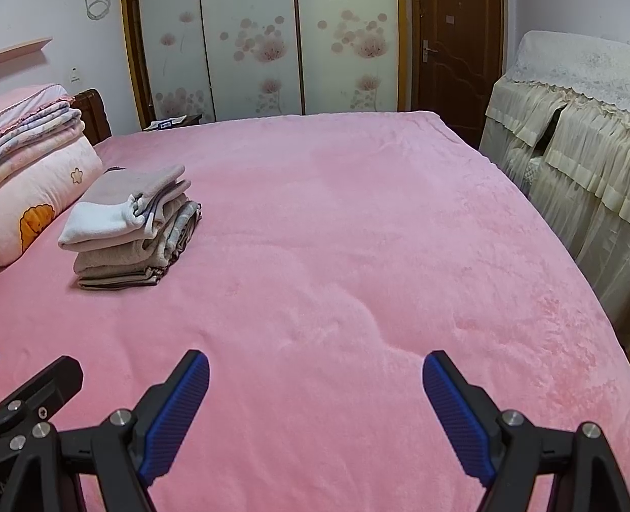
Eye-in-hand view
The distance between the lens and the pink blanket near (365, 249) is 55.4 cm.
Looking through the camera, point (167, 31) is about 174.5 cm away.
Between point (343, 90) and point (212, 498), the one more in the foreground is point (212, 498).
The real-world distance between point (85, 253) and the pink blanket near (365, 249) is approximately 55.1 cm.
